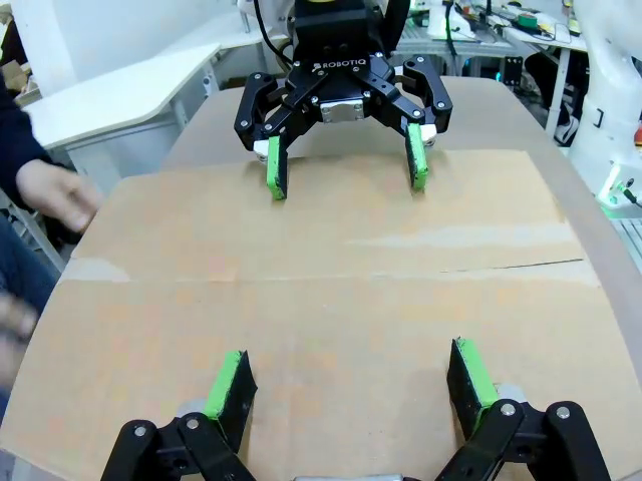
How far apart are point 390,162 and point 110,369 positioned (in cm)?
22.9

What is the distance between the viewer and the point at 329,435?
13.4 centimetres

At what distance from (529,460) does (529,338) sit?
0.075m

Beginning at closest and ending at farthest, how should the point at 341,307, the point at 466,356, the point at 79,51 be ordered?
the point at 466,356
the point at 341,307
the point at 79,51

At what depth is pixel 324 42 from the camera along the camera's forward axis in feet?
0.800

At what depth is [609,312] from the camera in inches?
5.94

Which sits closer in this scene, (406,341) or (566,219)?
(406,341)

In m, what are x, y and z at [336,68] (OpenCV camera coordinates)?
(0.012, -0.136, 0.256)

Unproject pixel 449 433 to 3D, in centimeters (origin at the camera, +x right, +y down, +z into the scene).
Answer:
(5.2, 7.6, 12.7)

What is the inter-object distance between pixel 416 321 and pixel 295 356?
59mm

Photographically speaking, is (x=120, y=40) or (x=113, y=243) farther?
(x=120, y=40)

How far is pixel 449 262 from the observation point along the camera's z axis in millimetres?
191

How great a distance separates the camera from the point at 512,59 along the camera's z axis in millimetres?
1328

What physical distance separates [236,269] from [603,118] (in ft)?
2.036

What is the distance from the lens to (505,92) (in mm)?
581

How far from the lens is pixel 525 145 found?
449mm

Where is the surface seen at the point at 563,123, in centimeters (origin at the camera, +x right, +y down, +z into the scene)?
(152.9, -77.2, 184.9)

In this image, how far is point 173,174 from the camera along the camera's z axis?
0.934 ft

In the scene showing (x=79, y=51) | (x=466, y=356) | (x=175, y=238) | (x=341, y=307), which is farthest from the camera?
(x=79, y=51)

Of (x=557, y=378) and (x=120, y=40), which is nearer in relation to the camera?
(x=557, y=378)

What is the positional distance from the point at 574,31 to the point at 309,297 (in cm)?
201.4

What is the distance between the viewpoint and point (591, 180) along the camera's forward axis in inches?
20.84

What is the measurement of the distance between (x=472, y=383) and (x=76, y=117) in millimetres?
1051
